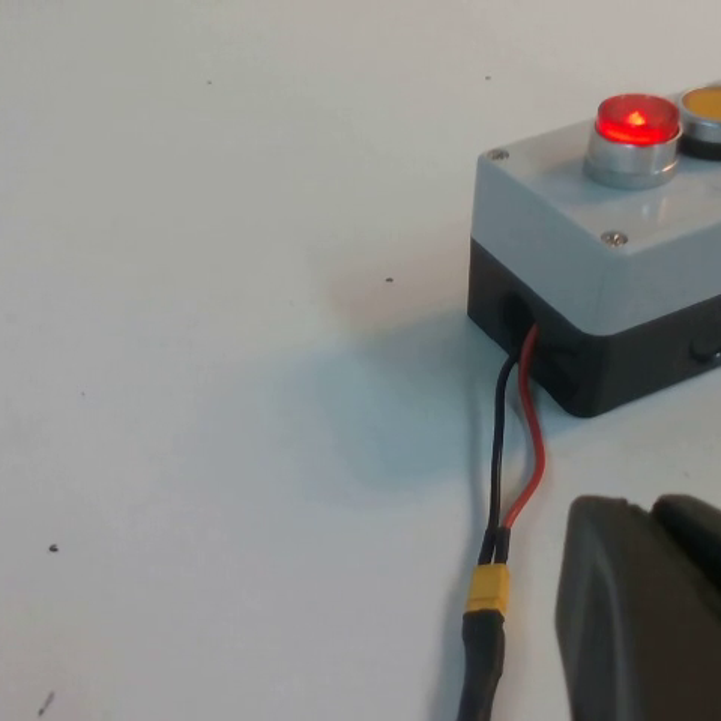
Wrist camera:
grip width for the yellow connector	1.0 cm
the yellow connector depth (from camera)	24.7 cm
